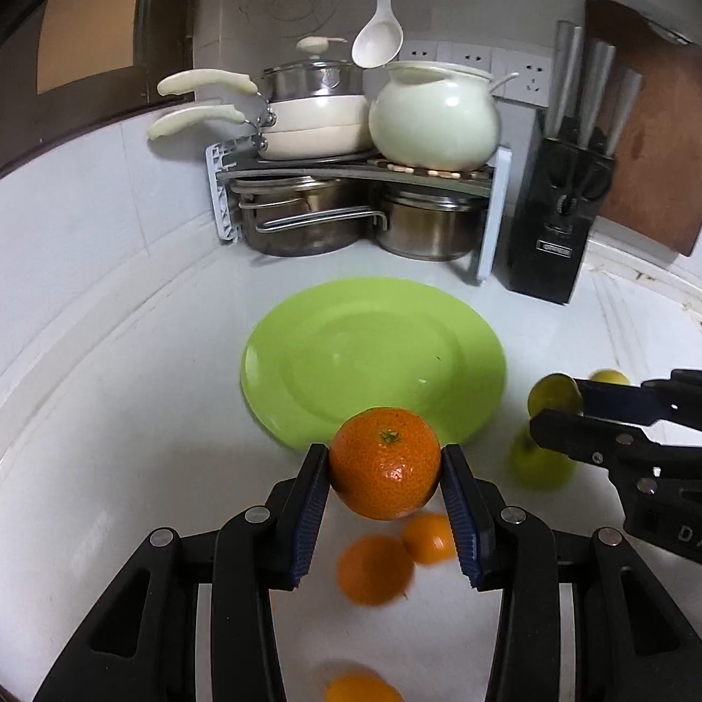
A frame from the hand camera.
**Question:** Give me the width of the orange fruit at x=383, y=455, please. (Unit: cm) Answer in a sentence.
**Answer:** Measured across, the orange fruit at x=383, y=455 comes to 3.7 centimetres.

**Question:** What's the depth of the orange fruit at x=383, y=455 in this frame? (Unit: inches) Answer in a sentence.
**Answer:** From the viewpoint of this photo, the orange fruit at x=383, y=455 is 4.0 inches away.

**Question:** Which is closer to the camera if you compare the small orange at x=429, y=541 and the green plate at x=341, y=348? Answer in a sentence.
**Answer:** Depth-wise, of the small orange at x=429, y=541 and the green plate at x=341, y=348, the nearer is the small orange.

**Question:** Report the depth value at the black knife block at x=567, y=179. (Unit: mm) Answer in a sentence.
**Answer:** Seen from the camera, the black knife block at x=567, y=179 lies at a depth of 265 millimetres.

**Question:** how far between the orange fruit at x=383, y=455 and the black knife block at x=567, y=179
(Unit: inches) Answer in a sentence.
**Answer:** Taking depth into account, the orange fruit at x=383, y=455 and the black knife block at x=567, y=179 are 13.1 inches apart.

